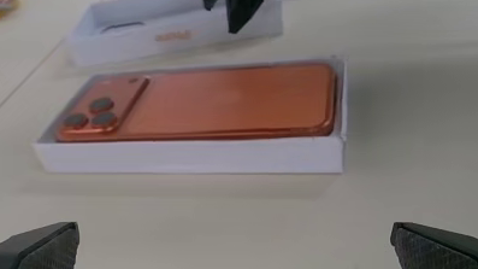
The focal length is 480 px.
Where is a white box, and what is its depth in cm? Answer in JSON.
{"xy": [117, 18], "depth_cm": 45.7}
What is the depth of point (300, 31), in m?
0.363
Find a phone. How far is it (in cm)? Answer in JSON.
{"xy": [285, 100], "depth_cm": 25.5}
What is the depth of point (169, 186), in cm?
25.0
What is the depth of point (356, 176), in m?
0.224
